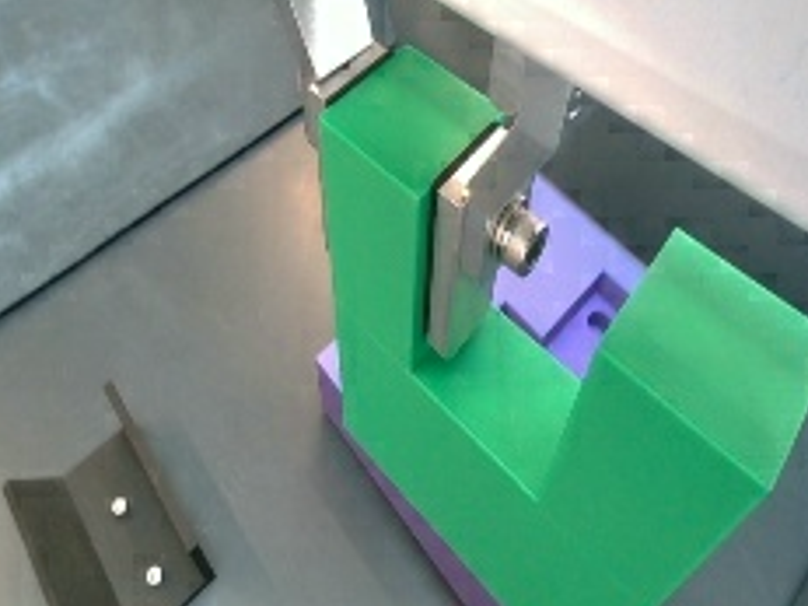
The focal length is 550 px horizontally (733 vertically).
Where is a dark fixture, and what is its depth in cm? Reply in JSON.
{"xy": [113, 551], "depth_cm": 37.7}
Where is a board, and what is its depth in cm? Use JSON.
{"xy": [585, 288], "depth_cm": 41.2}
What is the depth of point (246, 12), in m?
0.548
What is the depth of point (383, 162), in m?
0.114
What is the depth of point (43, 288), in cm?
48.6
